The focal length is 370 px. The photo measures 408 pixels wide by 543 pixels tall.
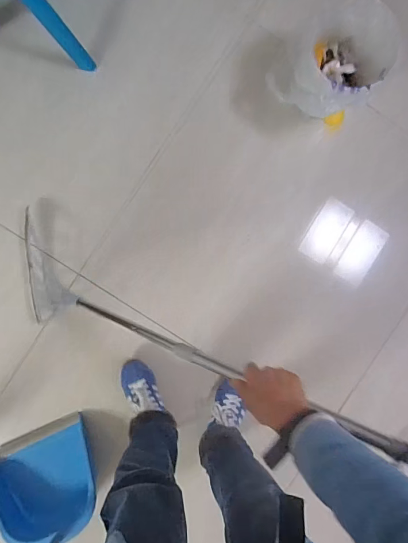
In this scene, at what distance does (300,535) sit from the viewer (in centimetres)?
45.3

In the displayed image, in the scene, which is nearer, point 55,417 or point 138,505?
point 138,505

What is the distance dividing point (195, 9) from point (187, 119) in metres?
0.256

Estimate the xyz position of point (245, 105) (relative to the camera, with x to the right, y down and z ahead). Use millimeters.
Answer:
(105, -418, 947)

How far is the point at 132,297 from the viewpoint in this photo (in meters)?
0.997

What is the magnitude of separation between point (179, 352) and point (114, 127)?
2.137 feet

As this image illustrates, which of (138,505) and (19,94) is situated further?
(19,94)

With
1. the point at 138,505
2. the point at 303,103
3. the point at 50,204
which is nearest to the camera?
the point at 138,505

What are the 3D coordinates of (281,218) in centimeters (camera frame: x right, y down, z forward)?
(20.7, -14.0, 99.5)

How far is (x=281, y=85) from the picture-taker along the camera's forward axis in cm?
91.1

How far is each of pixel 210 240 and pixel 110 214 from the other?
273 mm

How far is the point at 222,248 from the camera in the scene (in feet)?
3.225

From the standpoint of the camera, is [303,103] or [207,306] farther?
[207,306]

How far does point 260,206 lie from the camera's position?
969 millimetres

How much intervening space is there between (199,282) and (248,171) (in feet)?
1.030

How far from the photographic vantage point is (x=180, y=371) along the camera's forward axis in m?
1.033

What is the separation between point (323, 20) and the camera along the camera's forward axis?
775mm

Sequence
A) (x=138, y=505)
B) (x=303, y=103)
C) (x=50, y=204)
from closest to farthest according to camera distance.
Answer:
(x=138, y=505)
(x=303, y=103)
(x=50, y=204)

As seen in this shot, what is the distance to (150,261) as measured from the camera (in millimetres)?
1004

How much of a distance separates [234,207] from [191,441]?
62.2 centimetres

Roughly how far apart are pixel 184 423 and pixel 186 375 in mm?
127

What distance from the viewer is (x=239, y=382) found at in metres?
0.553

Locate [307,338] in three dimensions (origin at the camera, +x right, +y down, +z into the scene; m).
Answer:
(0.285, 0.186, 1.018)
